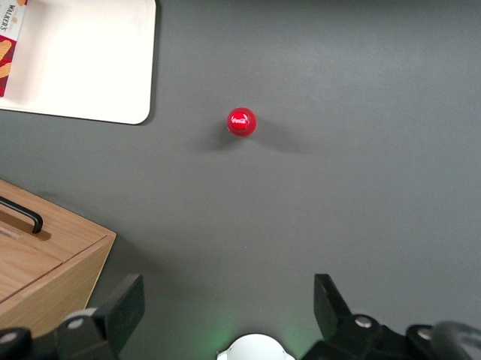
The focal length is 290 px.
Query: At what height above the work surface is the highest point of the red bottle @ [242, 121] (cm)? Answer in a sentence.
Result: The top of the red bottle @ [242, 121] is 14 cm above the work surface.
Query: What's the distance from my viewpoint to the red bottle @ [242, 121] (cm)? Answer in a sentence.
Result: Relative to the camera, the red bottle @ [242, 121] sits at a depth of 46 cm.
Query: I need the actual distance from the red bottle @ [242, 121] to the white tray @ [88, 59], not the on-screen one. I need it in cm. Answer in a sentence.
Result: The white tray @ [88, 59] lies at a distance from the red bottle @ [242, 121] of about 37 cm.
